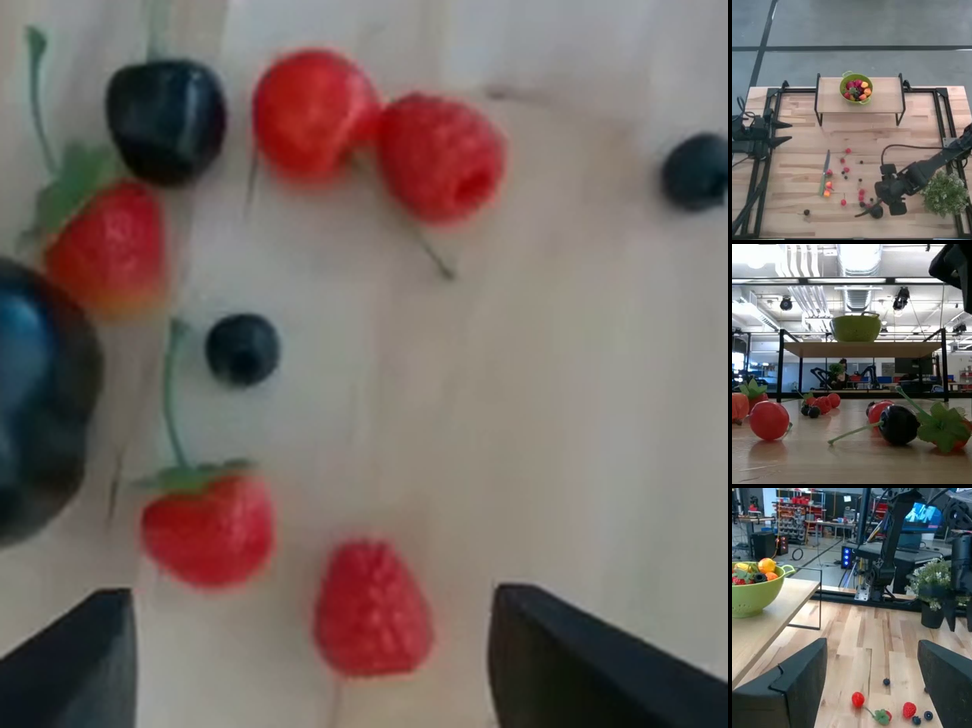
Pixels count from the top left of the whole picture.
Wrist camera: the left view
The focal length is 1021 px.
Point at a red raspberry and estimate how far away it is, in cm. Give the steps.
Location: (374, 608)
Edge pixels: (374, 539), (374, 676)
Apparent size = 676 - 539 = 137 px
Actual size ~ 2.7 cm
Distance from the camera = focal length * actual size / apparent size = 1021 * 2.7 / 137 = 20.1 cm
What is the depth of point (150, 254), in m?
0.202
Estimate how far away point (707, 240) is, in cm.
21.1
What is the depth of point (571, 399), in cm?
21.1
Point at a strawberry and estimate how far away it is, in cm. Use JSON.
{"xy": [206, 527], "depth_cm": 19.8}
